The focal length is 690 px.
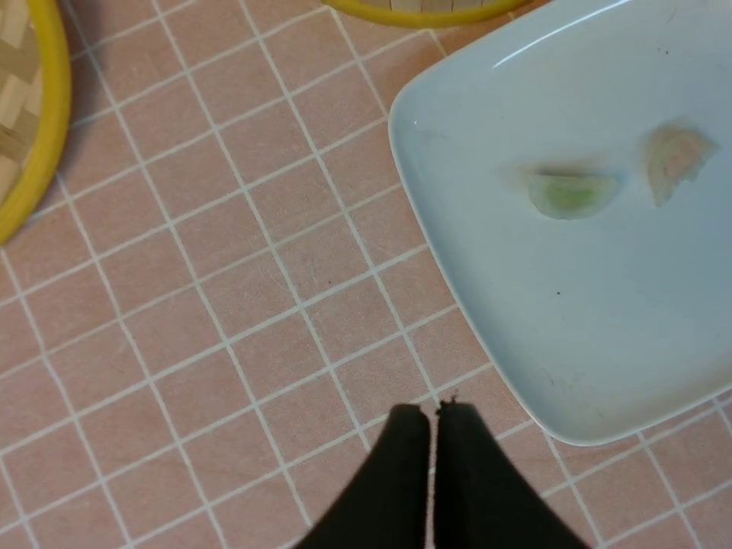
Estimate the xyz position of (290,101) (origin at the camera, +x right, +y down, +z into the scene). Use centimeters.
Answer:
(-4.5, -10.4, 42.1)

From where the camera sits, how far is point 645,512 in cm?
37.9

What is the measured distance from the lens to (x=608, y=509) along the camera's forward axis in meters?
0.381

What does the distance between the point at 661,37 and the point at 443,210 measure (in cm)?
16.7

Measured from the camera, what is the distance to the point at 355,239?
40.8 cm

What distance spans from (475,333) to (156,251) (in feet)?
0.634

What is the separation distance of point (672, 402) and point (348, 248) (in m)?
0.204

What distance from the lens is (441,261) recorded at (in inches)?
15.18

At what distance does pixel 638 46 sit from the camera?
0.403m

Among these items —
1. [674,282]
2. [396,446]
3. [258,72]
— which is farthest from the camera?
[258,72]

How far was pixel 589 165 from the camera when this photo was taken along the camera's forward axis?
1.305 ft

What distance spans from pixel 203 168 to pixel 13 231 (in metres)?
0.114

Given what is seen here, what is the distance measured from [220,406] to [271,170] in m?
0.141

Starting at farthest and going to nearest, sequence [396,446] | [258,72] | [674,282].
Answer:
[258,72], [674,282], [396,446]

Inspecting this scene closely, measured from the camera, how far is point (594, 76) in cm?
40.3

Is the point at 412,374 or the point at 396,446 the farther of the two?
the point at 412,374

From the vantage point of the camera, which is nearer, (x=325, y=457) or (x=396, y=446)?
(x=396, y=446)

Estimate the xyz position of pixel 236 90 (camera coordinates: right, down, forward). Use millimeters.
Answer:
(-77, -111, 424)

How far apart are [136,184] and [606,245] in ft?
0.918

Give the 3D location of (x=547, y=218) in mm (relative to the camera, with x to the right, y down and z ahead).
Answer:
(106, -33, 396)

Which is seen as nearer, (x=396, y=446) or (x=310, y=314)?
(x=396, y=446)

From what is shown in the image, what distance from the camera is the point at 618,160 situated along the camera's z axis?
1.302 ft

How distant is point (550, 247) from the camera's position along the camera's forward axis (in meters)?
0.394
